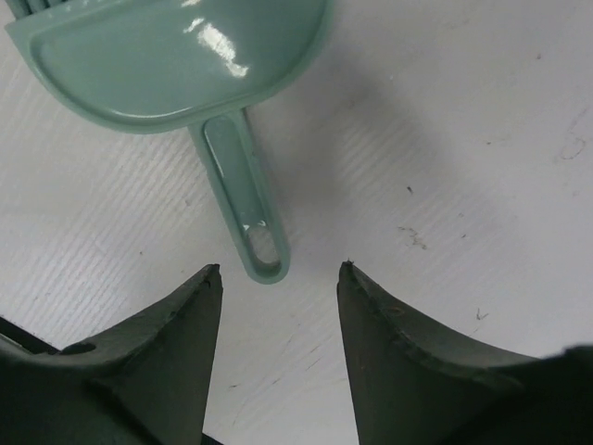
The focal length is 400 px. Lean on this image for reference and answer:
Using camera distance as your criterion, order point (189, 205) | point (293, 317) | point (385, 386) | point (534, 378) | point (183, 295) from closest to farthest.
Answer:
point (534, 378)
point (385, 386)
point (183, 295)
point (189, 205)
point (293, 317)

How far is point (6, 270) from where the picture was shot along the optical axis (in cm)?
18.2

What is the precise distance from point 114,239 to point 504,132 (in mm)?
177

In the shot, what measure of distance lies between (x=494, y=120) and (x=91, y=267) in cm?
19.1

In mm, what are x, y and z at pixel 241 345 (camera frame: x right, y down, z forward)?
(-29, 63, 204)

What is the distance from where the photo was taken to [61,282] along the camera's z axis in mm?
186

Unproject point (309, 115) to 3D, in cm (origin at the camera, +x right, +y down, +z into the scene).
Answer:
(0.5, -4.4, 16.3)

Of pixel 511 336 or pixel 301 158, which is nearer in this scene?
pixel 301 158

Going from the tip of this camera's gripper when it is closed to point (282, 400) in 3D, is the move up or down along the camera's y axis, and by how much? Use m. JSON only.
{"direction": "down", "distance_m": 0.082}

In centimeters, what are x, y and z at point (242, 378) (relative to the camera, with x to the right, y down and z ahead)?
(-3.0, 8.4, 21.2)

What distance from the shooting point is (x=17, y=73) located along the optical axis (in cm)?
15.1

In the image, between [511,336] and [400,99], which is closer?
[400,99]

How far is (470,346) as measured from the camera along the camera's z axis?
7.7 centimetres

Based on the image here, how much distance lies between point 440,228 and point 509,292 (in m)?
0.052

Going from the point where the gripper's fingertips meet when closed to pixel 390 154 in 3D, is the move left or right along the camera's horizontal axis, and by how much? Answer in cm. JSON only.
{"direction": "right", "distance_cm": 4.8}

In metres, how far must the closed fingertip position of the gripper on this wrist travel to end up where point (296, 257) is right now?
0.038

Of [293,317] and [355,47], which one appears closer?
[355,47]

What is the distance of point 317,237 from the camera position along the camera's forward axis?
0.602ft

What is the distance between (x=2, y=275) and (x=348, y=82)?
0.598 ft

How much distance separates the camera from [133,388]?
0.060 metres

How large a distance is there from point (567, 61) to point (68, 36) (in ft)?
0.639

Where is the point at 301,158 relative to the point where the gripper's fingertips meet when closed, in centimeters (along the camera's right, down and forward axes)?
(1.0, -4.4, 2.0)

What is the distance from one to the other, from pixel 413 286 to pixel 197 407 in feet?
0.405

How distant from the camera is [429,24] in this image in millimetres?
153

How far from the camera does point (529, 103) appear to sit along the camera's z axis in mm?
166

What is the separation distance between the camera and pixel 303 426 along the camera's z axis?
0.227 m

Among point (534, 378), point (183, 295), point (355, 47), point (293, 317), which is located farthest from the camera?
point (293, 317)
